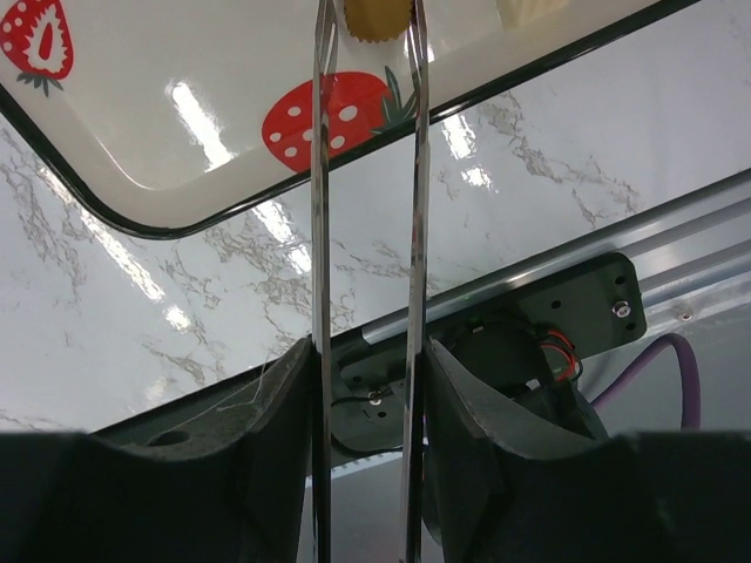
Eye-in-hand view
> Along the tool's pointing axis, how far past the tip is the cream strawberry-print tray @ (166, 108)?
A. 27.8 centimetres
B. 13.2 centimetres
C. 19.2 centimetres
B
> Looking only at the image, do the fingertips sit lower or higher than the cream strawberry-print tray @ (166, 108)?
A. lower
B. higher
A
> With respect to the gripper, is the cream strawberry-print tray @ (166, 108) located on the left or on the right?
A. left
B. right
A
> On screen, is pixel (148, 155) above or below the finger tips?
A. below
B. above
B
